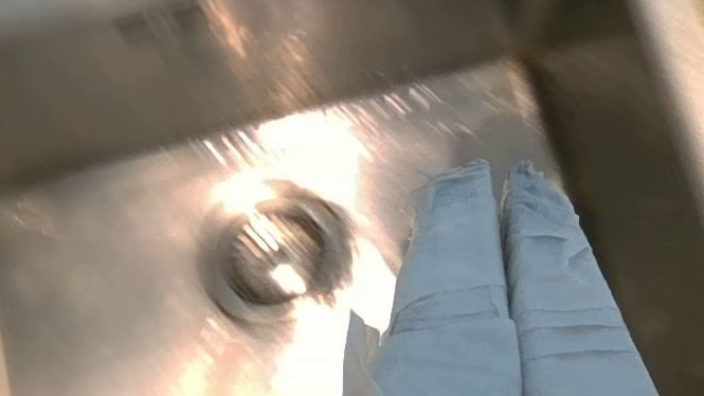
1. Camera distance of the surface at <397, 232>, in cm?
54.0
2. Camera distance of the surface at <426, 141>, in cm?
55.5
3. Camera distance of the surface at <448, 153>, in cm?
55.5
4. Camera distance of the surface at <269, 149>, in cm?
56.2
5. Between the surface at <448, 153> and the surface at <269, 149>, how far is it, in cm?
14.4
